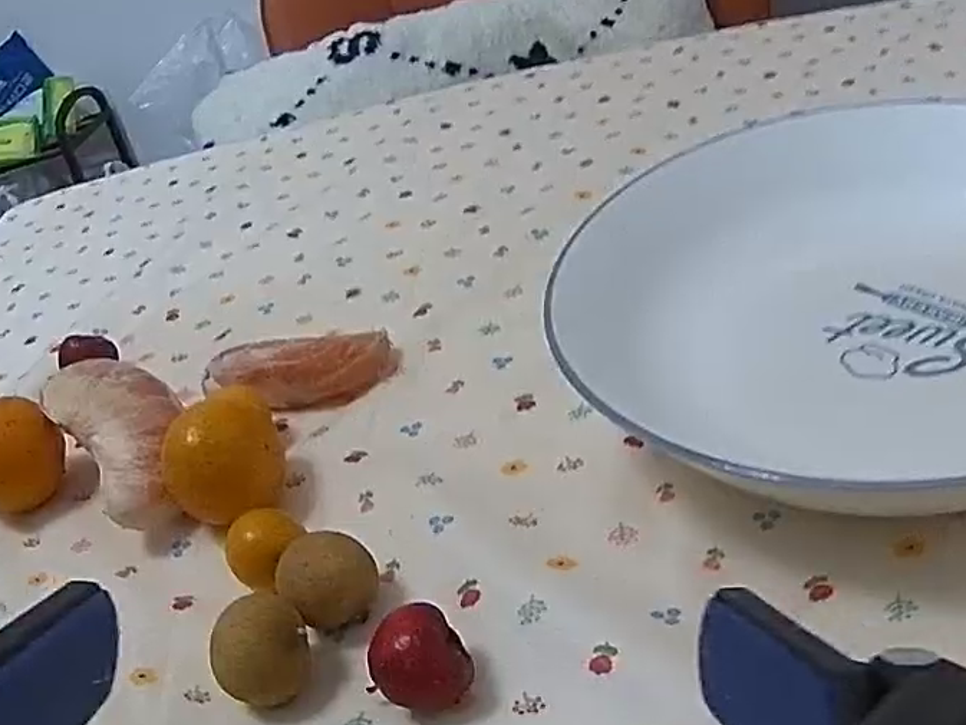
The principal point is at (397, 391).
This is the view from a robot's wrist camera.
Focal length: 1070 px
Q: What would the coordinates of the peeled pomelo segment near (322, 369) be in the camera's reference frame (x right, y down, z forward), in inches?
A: (-1.1, 0.4, 14.7)
